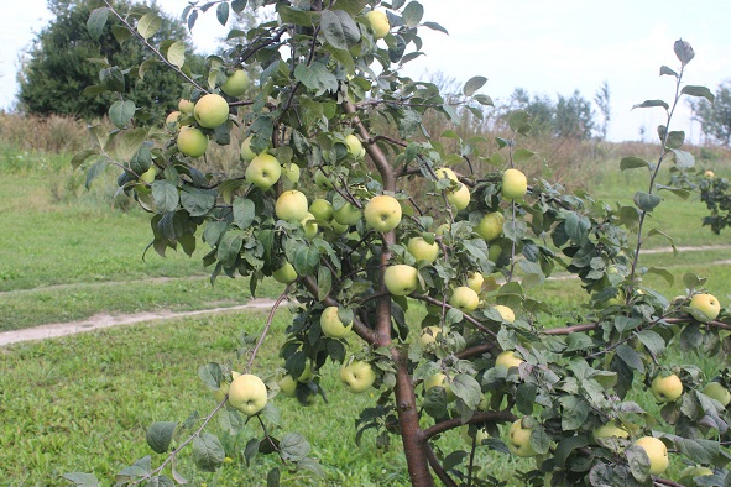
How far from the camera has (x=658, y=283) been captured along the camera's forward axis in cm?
686

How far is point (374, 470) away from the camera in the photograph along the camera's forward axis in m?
2.80

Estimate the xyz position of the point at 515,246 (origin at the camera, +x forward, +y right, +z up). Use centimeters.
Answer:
(166, 37, -1)

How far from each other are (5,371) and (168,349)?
940 millimetres

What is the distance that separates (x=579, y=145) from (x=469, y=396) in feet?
44.6

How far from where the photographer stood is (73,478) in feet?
3.70

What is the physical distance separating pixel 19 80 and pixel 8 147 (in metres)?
4.81

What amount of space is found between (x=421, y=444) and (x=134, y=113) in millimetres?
980

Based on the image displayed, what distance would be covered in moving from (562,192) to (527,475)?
773 millimetres

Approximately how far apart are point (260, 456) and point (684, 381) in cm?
188

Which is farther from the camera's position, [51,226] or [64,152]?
[64,152]

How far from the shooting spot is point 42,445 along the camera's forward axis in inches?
116

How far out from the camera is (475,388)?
127cm

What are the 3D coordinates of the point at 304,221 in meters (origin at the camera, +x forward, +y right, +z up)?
(1.42, -0.13, 0.05)

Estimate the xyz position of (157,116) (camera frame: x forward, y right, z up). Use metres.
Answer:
(1.54, -0.47, 0.29)

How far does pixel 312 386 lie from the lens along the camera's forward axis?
1769 mm

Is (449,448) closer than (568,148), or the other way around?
(449,448)

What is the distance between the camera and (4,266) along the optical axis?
644 cm

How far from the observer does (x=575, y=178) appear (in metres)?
11.7

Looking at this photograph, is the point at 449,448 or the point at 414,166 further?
the point at 449,448

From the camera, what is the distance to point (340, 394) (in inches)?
143

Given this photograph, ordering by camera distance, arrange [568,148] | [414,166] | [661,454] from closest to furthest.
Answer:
[661,454] → [414,166] → [568,148]

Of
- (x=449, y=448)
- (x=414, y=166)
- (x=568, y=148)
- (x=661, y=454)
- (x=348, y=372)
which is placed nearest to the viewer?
(x=661, y=454)
